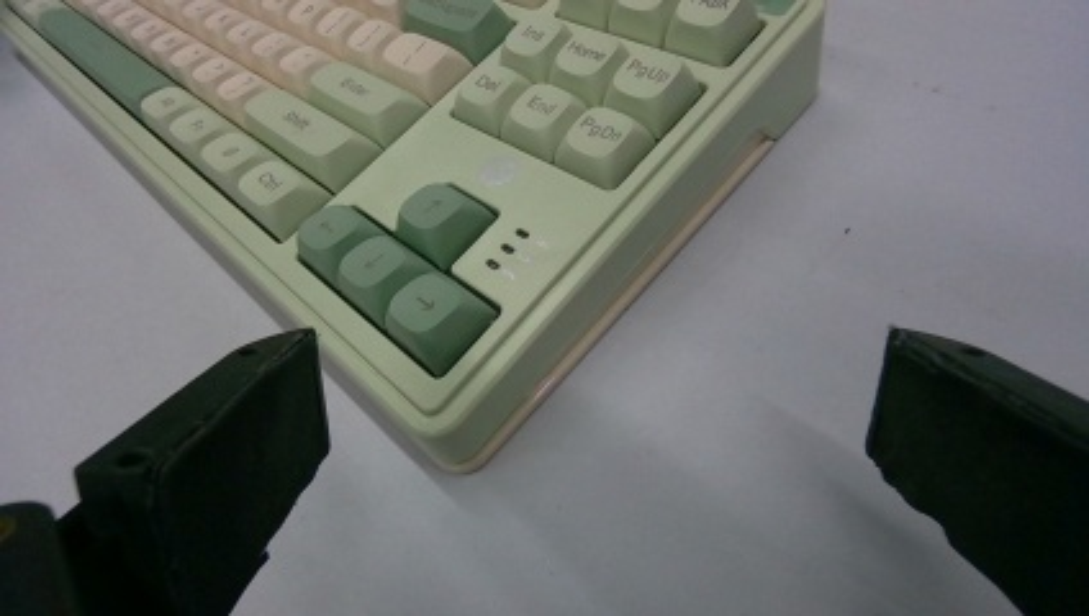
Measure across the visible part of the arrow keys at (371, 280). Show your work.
True span: about 1.7 cm
Opposite edges: (351, 302), (404, 246)
Span in pixels = sqrt((404 - 351)^2 + (302 - 246)^2) = 77 px
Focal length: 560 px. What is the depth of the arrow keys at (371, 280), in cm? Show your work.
Depth = focal length * true span / span in pixels = 560 * 1.7 / 77 = 12.4 cm
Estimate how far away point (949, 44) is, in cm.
17.1
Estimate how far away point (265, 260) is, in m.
0.141
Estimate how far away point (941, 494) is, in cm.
7.3
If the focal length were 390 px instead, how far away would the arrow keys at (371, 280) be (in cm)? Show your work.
Depth = focal length * true span / span in pixels = 390 * 1.7 / 77 = 8.6 cm
